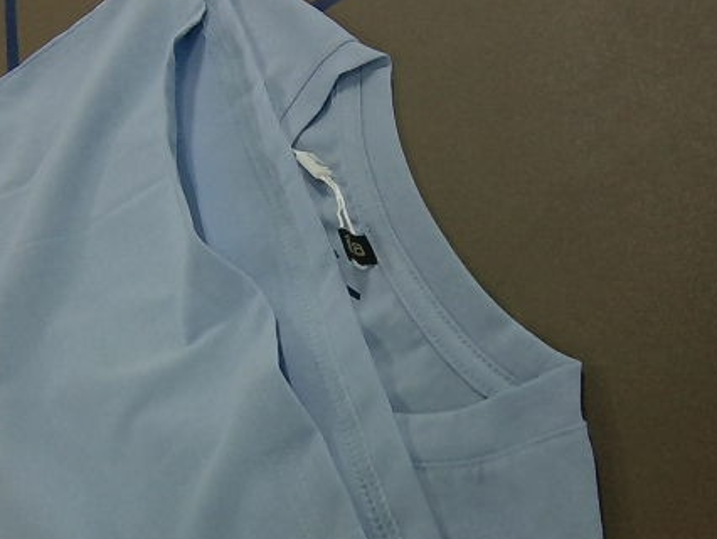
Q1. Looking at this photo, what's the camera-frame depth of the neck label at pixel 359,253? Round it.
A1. 29 cm

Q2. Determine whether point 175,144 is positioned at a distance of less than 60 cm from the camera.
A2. Yes

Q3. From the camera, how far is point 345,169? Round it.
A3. 32 cm

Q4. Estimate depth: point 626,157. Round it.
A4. 27 cm

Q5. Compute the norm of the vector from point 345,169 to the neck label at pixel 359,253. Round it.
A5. 4 cm

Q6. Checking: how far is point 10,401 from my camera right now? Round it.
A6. 35 cm

